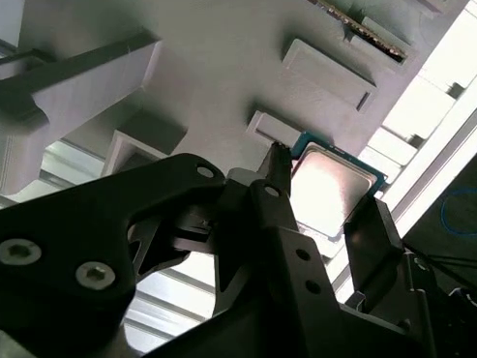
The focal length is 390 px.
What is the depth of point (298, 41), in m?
0.213
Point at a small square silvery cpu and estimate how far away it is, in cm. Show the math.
Pixel: (331, 180)
Edge pixels: (304, 225), (345, 152)
Size in pixels = sqrt((345 - 304)^2 + (225 - 152)^2) = 84 px
Actual size ≈ 3.5 cm
Depth = focal length * actual size / size in pixels = 390 * 3.5 / 84 = 16.2 cm
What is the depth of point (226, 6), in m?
0.216
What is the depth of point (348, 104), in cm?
24.2
